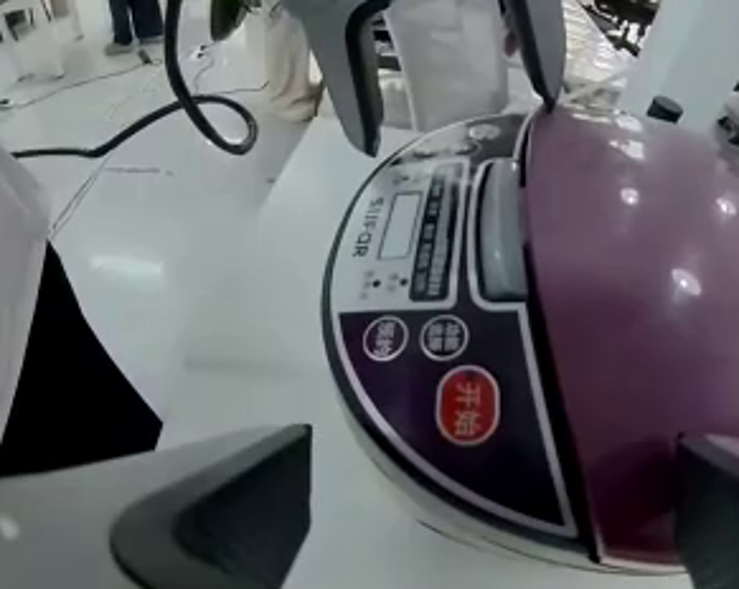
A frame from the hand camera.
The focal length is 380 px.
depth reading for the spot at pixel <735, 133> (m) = 0.771
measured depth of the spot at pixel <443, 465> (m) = 0.107
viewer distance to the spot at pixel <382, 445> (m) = 0.118
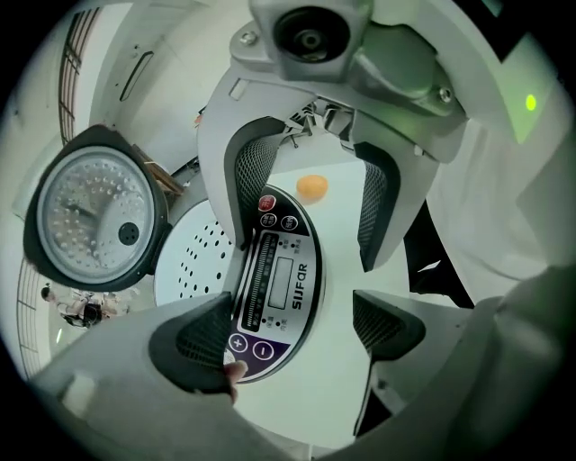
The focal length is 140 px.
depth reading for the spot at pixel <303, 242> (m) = 0.117
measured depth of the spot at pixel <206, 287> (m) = 0.196
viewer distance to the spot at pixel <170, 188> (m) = 2.057
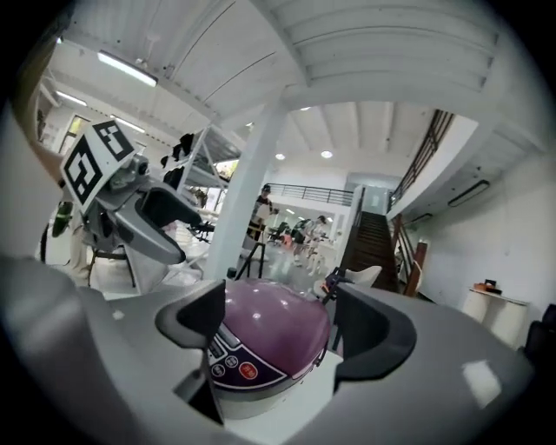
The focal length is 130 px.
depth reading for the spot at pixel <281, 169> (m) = 7.465
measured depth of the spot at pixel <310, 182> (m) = 6.421
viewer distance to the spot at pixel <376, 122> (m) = 3.296
